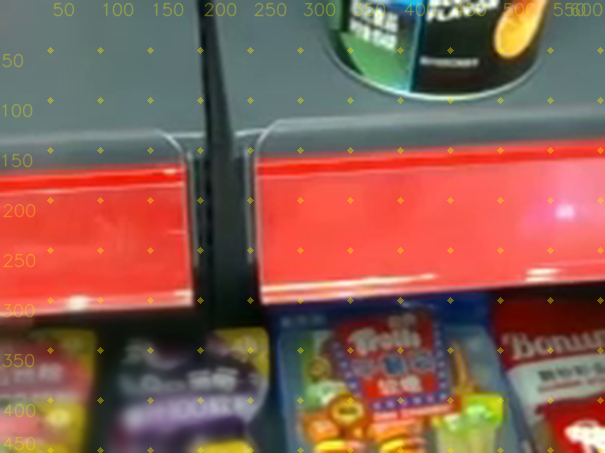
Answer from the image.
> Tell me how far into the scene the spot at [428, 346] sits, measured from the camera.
68.0 centimetres
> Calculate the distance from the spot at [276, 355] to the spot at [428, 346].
10.7 centimetres
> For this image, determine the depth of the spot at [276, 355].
68.0 centimetres
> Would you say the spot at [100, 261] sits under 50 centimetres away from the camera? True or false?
True
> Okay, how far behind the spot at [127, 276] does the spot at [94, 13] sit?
4.7 centimetres
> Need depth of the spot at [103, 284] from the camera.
25.9 centimetres
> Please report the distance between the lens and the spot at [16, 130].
25.9 centimetres
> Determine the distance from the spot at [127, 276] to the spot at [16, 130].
5.1 centimetres
